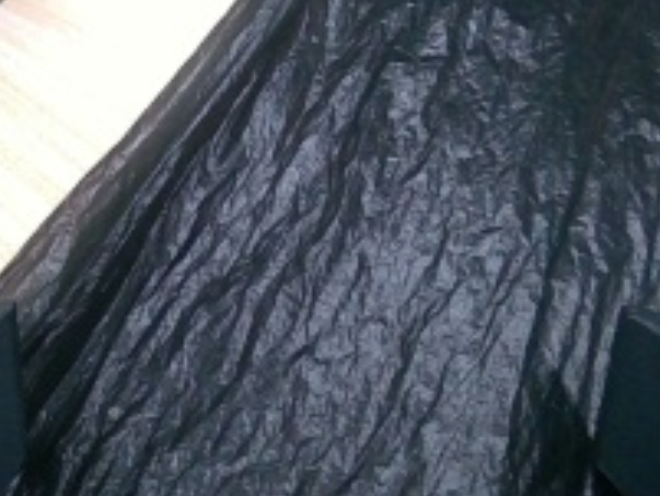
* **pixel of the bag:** (398,221)
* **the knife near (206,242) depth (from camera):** Not in the image
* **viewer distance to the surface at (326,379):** 110 mm
